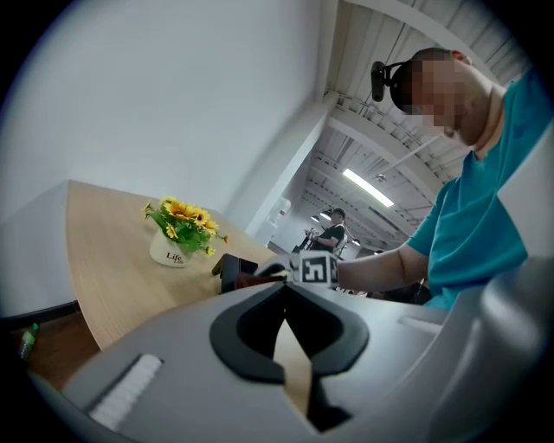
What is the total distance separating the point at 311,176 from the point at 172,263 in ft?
14.12

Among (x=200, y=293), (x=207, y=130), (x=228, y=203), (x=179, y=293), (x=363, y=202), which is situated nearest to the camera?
(x=179, y=293)

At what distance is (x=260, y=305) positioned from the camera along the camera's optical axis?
0.07m

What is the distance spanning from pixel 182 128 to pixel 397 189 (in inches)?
140.95

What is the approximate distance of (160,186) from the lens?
52.7 cm

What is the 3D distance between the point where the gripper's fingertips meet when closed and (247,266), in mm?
293

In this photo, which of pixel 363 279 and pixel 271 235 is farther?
pixel 271 235

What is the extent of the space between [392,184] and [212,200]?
10.870 ft

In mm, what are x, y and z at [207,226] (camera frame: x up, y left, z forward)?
(-15, 194, 332)

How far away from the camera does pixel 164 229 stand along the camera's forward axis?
268 mm

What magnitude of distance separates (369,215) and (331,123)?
11.196 ft

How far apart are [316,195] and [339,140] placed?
7.401 ft

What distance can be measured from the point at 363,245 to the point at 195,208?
17.302ft

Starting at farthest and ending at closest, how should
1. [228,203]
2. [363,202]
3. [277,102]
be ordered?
[363,202], [228,203], [277,102]

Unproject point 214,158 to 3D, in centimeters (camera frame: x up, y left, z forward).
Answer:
(40.4, 41.7, 75.5)

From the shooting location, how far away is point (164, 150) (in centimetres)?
44.2

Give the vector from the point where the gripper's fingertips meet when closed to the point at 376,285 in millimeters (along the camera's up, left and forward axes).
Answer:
(-107, -235, 151)

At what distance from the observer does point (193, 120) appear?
47.0cm

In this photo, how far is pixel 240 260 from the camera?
366 millimetres

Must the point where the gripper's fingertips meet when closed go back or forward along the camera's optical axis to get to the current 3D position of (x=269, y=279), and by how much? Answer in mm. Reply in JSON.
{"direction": "forward", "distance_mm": 193}

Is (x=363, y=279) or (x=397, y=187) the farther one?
(x=397, y=187)

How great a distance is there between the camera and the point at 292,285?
0.319ft

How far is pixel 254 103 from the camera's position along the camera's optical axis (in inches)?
27.80

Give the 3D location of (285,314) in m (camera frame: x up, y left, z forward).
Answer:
(-0.082, -0.006, 0.100)

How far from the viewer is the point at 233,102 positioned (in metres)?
0.57

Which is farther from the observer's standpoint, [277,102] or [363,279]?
[277,102]

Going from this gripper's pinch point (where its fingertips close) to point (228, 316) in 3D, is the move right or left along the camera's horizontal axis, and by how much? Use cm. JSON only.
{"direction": "left", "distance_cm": 3.5}
